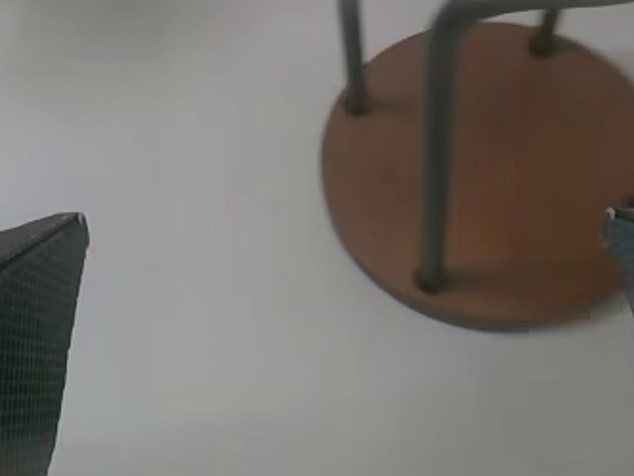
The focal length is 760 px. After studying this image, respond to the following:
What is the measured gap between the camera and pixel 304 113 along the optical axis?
253mm

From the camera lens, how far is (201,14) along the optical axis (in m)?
0.275

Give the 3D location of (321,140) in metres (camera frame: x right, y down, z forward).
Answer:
(0.001, -0.032, 0.247)

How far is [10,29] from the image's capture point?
27.9cm

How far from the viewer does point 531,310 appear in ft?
0.686

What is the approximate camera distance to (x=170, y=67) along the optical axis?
0.870ft

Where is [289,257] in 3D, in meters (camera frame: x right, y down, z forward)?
(-0.009, 0.006, 0.231)

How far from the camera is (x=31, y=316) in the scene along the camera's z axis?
8.0 cm

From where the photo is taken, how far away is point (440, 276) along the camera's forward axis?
0.695 ft

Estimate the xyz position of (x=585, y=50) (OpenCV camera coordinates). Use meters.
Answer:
(0.086, -0.060, 0.241)

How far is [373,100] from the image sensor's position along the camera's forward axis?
244mm

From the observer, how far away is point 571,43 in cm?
24.3
